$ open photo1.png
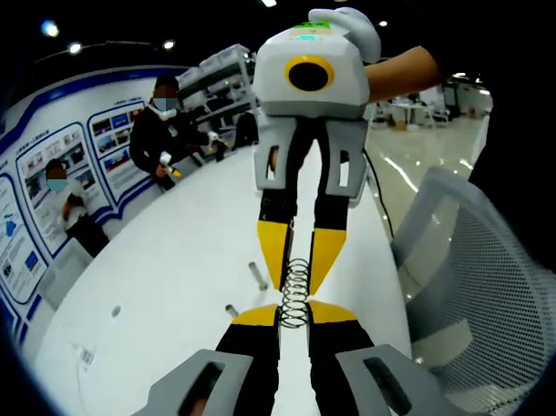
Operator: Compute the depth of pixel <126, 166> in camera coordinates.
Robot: 175 cm.
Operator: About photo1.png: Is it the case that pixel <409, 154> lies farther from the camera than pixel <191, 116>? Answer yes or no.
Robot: Yes.
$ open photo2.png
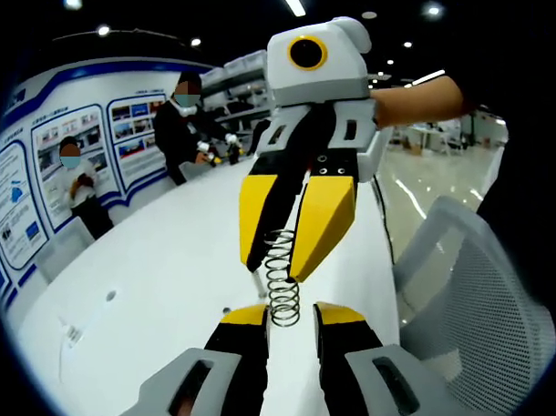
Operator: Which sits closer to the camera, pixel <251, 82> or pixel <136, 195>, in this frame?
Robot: Pixel <136, 195>.
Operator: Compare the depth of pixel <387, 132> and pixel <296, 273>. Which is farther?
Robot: Pixel <387, 132>.
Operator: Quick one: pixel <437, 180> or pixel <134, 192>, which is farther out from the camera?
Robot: Pixel <437, 180>.
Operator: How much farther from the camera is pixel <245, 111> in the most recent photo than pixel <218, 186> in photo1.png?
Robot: 119 cm.
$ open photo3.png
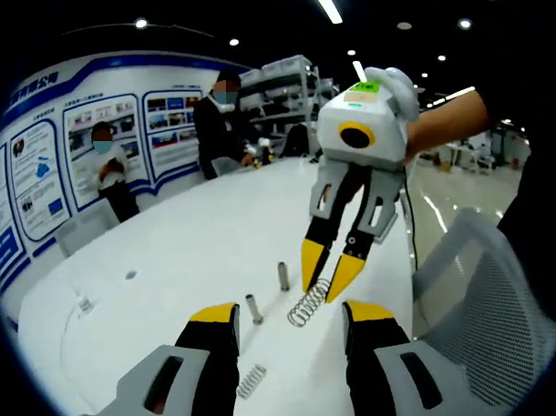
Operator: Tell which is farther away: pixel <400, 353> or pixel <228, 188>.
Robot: Pixel <228, 188>.
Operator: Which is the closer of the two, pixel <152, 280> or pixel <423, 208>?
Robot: Pixel <152, 280>.
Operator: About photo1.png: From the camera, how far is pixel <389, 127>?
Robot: 421 cm.
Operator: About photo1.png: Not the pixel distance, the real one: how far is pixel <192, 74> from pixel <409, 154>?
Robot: 349 cm.
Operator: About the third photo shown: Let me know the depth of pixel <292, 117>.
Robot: 225 cm.
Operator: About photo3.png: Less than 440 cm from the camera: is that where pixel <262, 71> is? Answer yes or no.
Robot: Yes.
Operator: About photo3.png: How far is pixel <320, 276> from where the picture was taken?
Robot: 34 cm.
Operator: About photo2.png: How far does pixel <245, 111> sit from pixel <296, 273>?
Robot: 239 cm.
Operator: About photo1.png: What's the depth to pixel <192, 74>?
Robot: 196 cm.
